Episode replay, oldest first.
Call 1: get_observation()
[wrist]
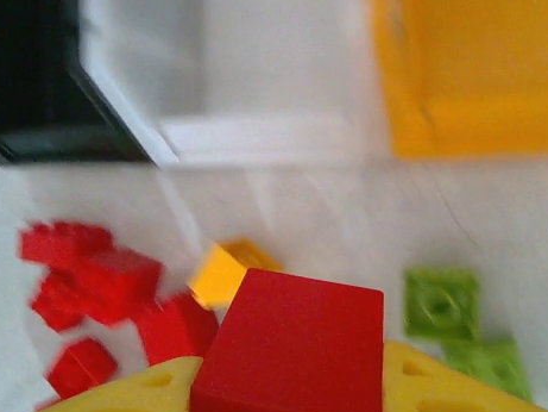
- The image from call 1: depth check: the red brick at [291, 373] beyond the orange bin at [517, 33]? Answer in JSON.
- {"result": false}
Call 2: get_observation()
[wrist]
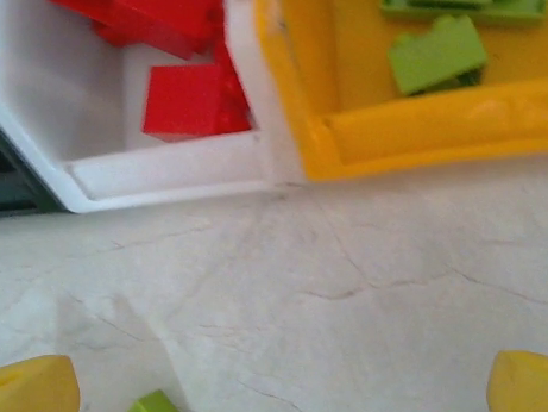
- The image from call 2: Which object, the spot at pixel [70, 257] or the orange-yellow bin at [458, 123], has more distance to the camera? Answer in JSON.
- {"result": "spot at pixel [70, 257]"}
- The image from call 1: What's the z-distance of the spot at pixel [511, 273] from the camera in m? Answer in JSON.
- {"result_m": 0.209}
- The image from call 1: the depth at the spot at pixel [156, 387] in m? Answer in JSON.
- {"result_m": 0.075}
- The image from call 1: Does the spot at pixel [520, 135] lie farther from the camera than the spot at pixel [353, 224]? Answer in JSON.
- {"result": false}
